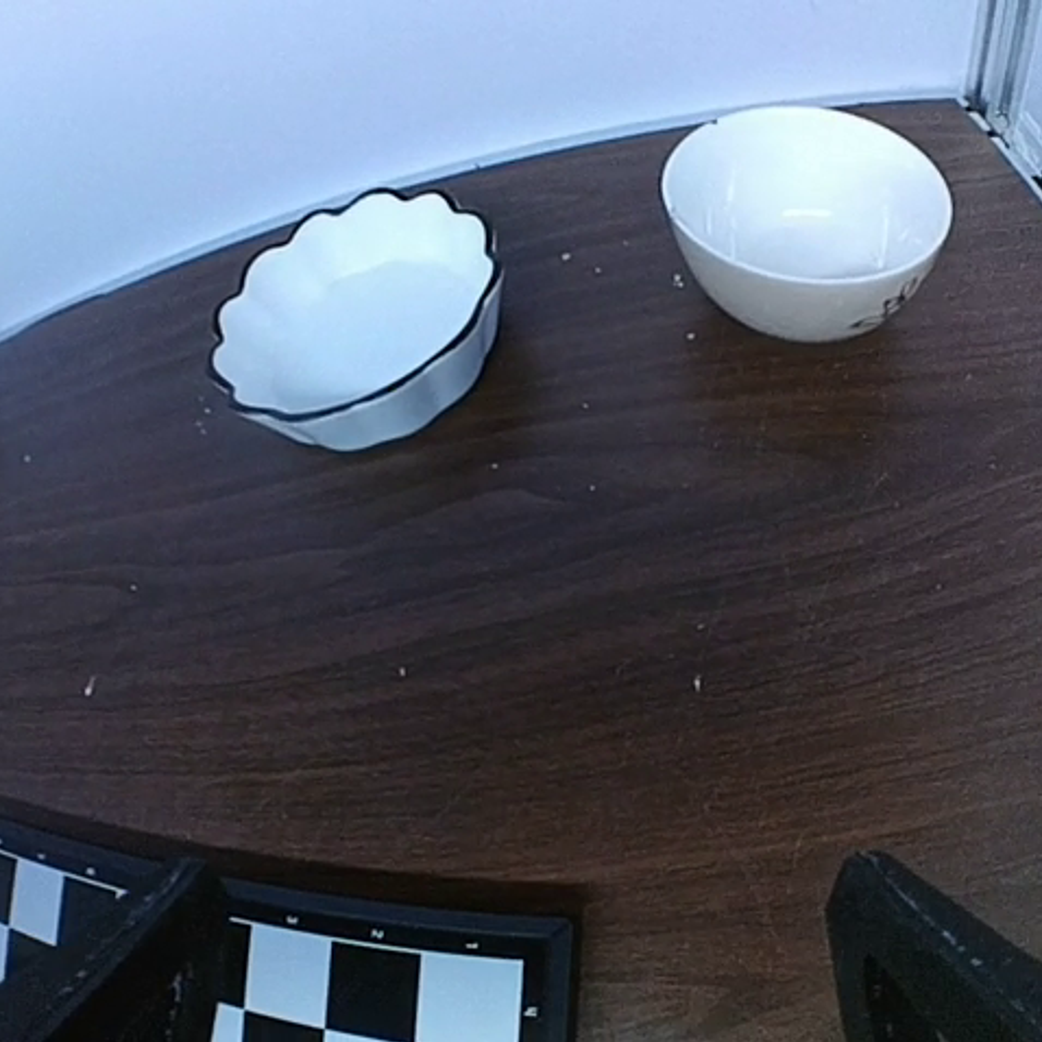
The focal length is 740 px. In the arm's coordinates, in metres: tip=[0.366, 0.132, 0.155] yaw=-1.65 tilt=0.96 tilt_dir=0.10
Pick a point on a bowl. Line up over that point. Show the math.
Bowl: pixel (807, 212)
Spot straight below the gripper: (640, 908)
Error right in the picture ≈ 0.106 m
Error up in the picture ≈ 0.269 m
Picture right, in the arm's axes = (cos(yaw), sin(yaw)) = (cos(-1.65), sin(-1.65)) = (-0.079, -0.997)
Picture up, in the arm's axes = (-sin(yaw), cos(yaw)) = (0.997, -0.079)
Move = error right × picture right + error up × picture up = 0.106 × (-0.079, -0.997) + 0.269 × (0.997, -0.079) = (0.260, -0.127) m
Goal = tip + move = (0.366, 0.132) + (0.260, -0.127) = (0.626, 0.005) m
Distance to move = √(0.260² + (-0.127)²) = 0.289 m
Lined up to begin with (within 0.02 m)? 0.289 ≥ 0.02, so no
